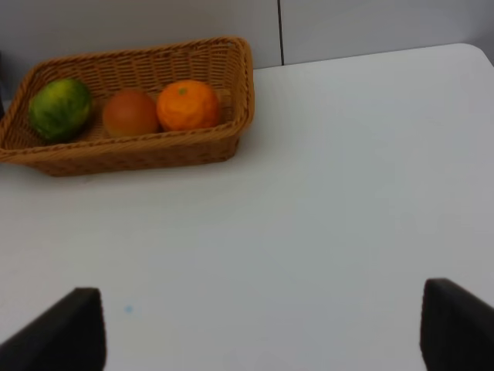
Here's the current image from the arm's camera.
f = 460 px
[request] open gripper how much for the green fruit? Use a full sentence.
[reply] The span of the green fruit from edge to edge is 84 millimeters.
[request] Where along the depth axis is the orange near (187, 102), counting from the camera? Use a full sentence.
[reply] The distance from the camera to the orange near (187, 102) is 550 millimeters.
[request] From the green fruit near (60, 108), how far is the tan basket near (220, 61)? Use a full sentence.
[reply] A string stretched from the green fruit near (60, 108) to the tan basket near (220, 61) would measure 219 millimeters.
